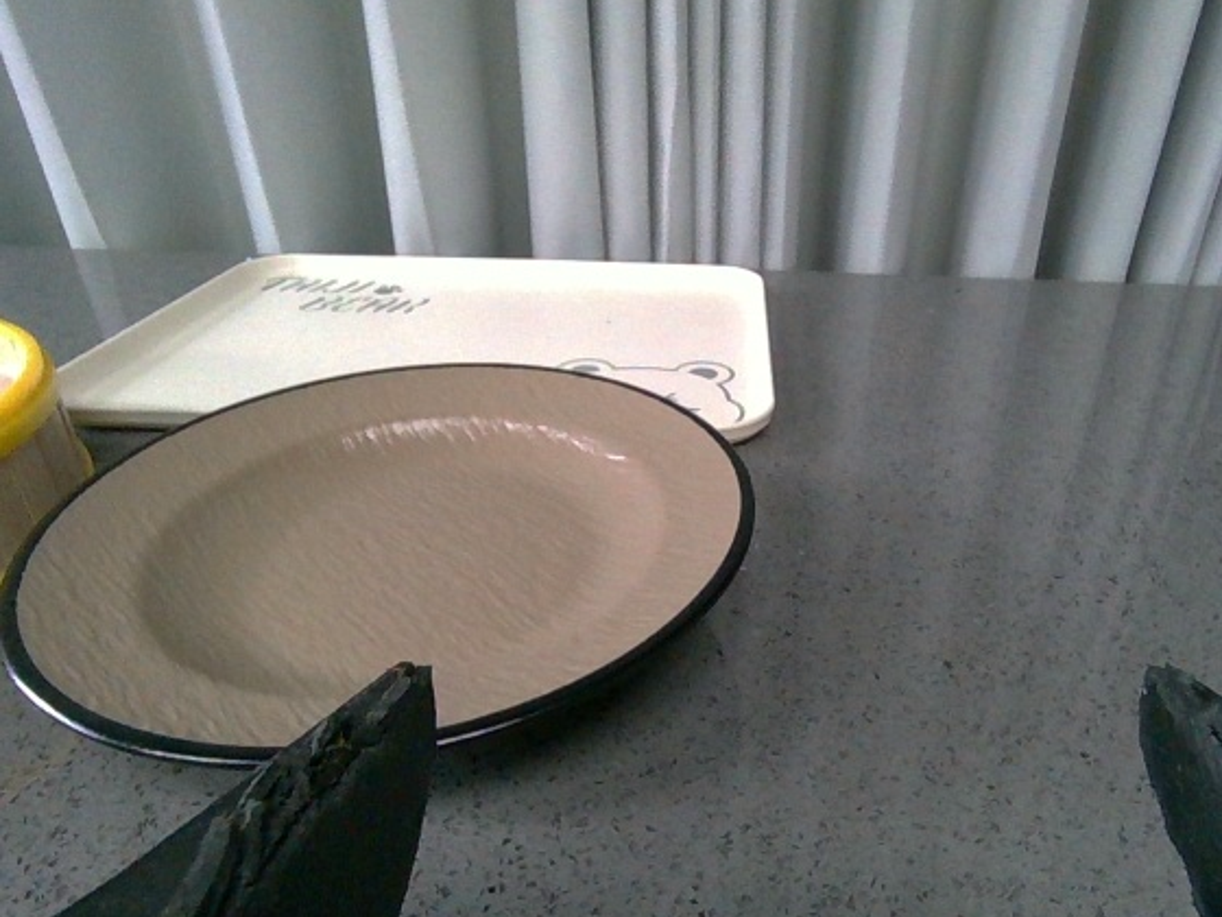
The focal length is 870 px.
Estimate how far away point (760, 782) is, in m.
0.251
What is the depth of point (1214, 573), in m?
0.346
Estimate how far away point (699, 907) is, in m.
0.217
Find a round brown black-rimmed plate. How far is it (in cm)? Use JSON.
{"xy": [502, 527], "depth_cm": 32.6}
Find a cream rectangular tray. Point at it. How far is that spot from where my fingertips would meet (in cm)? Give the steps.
Where the fingertips would meet: at (767, 690), depth ≈ 10.0 cm
Cream rectangular tray: at (278, 322), depth ≈ 58.1 cm
Forward = object depth - fingertip depth = 58.1 - 10.0 = 48.1 cm
Right of the fingertips ≈ -29.1 cm
Down from the fingertips ≈ -13.9 cm
Distance = √(forward² + right² + down²) = √(48.1² + (-29.1)² + (-13.9)²) = 57.9 cm
